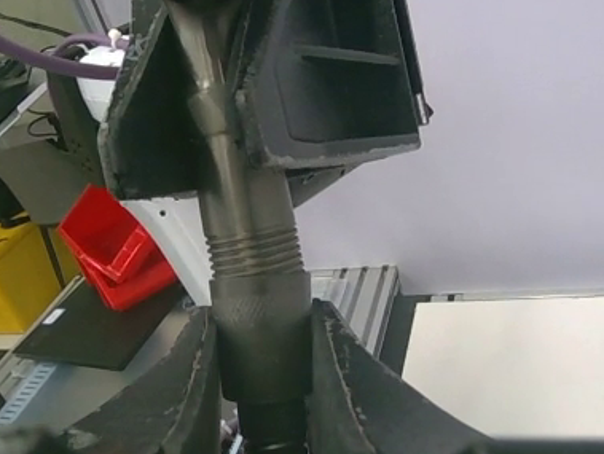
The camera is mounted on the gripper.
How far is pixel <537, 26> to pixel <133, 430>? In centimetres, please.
66.9 cm.

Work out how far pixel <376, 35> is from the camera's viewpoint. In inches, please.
6.5 in.

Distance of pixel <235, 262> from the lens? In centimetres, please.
12.7 cm.

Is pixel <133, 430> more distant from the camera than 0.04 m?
Yes.

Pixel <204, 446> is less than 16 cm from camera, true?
Yes.

